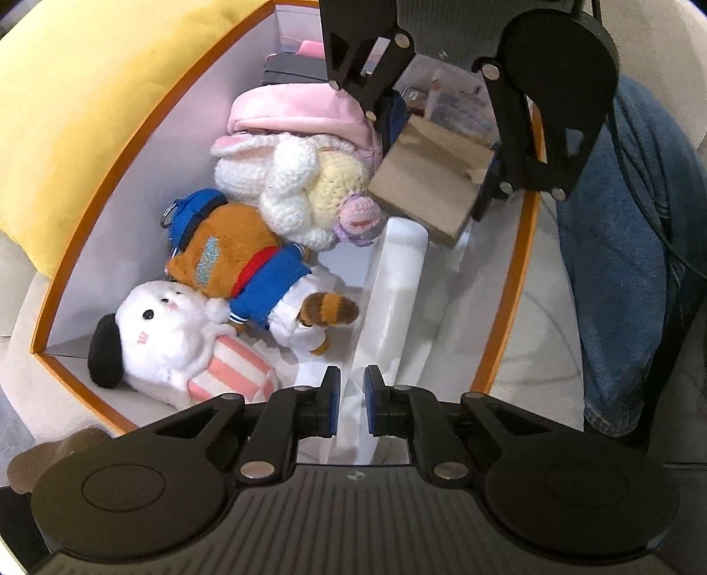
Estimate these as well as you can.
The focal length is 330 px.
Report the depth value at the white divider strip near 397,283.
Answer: Approximately 6.3 inches.
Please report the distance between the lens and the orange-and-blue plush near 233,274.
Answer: Approximately 6.8 inches.
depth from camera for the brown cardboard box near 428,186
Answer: Approximately 6.6 inches.
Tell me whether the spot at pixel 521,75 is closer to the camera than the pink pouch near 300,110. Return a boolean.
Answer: True
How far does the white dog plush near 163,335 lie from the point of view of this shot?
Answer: Approximately 6.1 inches.
